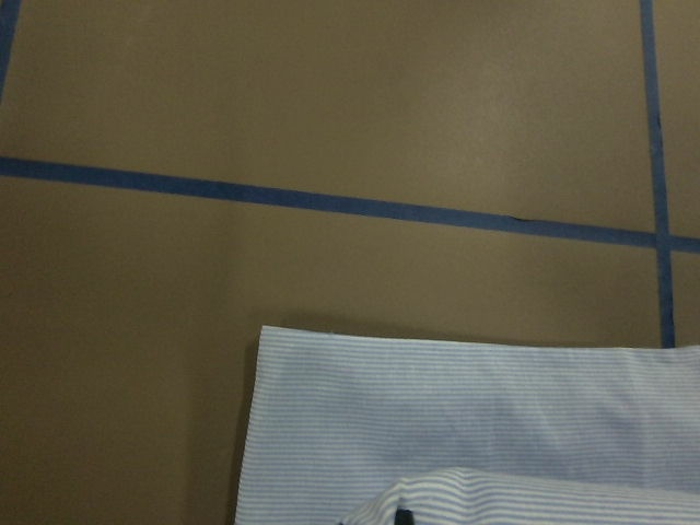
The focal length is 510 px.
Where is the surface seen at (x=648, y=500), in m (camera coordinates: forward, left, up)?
(0.220, -0.129, -0.102)

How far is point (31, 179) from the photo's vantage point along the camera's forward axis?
0.888ft

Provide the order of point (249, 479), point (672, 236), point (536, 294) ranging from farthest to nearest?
point (672, 236)
point (536, 294)
point (249, 479)

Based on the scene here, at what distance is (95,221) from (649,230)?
32.7 cm

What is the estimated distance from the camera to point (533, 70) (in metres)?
0.33

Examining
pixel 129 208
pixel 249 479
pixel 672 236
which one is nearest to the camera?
pixel 249 479

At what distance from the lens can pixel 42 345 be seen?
0.845ft

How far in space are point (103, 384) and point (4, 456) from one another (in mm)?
55

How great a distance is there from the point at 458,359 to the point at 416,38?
198 millimetres

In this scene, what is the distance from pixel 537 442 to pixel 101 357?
0.774 feet

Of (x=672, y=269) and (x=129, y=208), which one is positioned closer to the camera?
(x=129, y=208)

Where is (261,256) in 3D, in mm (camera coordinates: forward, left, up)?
(281, 49, 5)

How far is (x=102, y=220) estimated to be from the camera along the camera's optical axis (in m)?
0.27

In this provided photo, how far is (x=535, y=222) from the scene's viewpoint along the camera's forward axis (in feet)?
1.01

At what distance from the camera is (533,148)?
1.043 ft

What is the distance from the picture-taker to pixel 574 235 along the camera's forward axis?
31.2cm

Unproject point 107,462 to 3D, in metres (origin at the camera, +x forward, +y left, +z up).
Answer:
(0.253, 0.121, -0.098)

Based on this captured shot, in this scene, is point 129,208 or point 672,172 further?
point 672,172

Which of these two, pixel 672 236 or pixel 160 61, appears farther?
pixel 672 236

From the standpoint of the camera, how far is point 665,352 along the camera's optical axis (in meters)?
0.29

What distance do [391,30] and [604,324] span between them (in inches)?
8.69

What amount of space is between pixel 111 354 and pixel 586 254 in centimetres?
27.5

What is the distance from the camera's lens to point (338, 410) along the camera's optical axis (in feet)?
0.86
